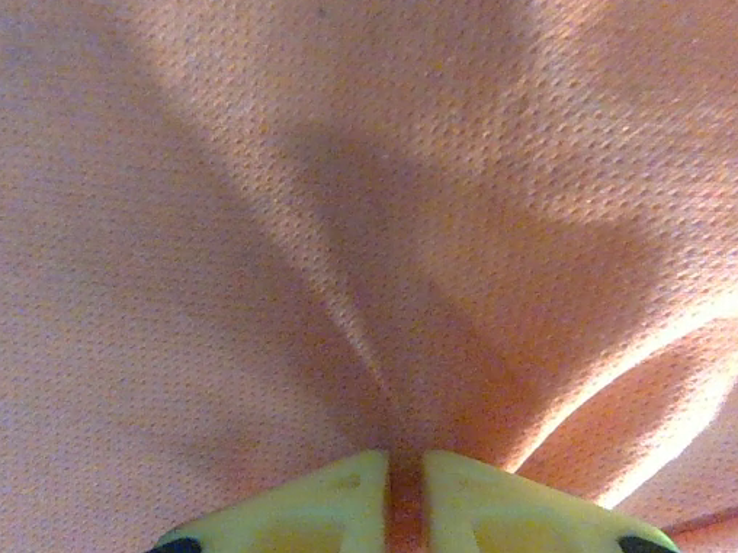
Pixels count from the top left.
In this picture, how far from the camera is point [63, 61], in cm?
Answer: 8.1 cm.
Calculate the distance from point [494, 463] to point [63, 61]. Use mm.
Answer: 88 mm.
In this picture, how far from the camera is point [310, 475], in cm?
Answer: 8.1 cm.
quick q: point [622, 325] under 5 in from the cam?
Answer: Yes.
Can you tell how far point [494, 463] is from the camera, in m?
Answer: 0.091 m.
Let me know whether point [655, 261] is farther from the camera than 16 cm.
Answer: No.
